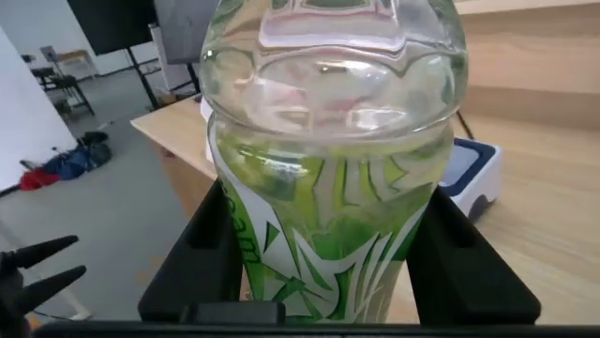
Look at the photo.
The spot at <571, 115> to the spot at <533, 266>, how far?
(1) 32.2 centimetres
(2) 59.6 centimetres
(1) 32.2 centimetres

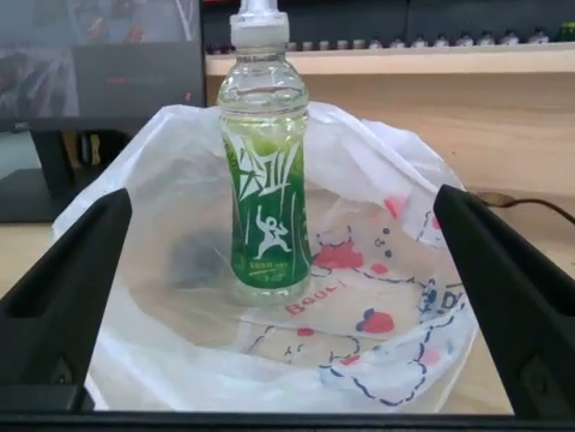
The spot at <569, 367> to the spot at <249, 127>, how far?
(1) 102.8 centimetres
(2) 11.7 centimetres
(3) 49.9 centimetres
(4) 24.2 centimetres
(4) 24.2 centimetres

